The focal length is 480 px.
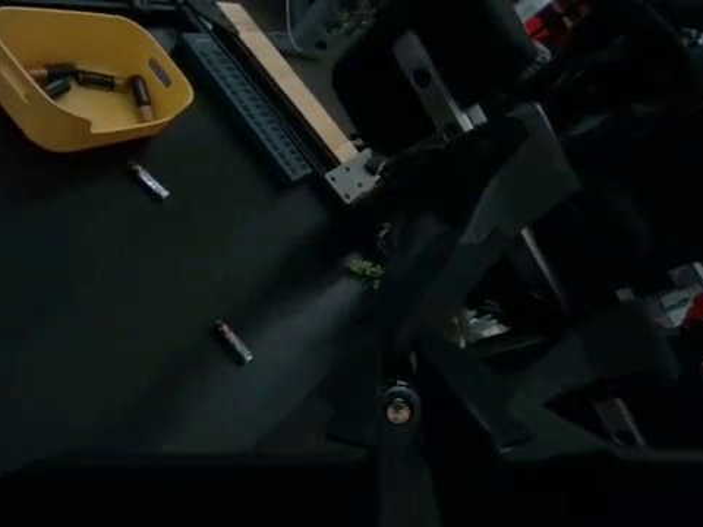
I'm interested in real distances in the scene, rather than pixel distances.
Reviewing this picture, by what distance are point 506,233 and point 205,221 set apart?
0.40 m

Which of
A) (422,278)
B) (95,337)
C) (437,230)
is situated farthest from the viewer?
(95,337)

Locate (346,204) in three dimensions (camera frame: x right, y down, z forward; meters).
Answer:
(-0.007, -0.081, 0.654)

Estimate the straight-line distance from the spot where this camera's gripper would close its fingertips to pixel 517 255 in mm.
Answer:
73

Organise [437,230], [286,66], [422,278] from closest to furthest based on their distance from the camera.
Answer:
[422,278] < [437,230] < [286,66]

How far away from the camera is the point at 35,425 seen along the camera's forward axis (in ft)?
0.95

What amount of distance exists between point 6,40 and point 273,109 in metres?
0.33

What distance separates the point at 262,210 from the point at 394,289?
0.44 meters

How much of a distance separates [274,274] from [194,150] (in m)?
0.16

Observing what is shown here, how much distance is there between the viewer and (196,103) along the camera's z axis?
56.3 centimetres

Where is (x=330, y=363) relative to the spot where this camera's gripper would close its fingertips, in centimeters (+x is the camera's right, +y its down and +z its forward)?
(-3.3, 8.6, 39.1)

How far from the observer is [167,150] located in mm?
491

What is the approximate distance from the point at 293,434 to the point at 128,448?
0.31m

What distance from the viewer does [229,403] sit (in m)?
0.39

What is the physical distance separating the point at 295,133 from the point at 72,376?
1.430 feet

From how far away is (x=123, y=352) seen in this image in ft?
1.15

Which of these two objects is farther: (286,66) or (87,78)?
(286,66)

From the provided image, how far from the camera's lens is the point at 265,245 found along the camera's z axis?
20.57 inches

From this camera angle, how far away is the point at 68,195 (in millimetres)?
383

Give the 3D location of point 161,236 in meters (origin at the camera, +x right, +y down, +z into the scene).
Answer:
(-0.172, -0.025, 0.430)

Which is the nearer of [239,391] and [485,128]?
[485,128]

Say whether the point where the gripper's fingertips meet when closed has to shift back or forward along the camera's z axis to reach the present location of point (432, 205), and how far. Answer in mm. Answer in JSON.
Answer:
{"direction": "forward", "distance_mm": 44}

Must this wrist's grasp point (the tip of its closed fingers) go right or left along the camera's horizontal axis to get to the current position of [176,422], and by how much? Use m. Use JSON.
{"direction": "left", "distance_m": 0.141}

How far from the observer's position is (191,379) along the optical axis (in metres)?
0.38

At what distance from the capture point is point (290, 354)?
467mm

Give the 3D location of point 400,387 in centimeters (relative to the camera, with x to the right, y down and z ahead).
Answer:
(1.0, 2.4, 9.4)

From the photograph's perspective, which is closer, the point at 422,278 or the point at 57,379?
the point at 422,278
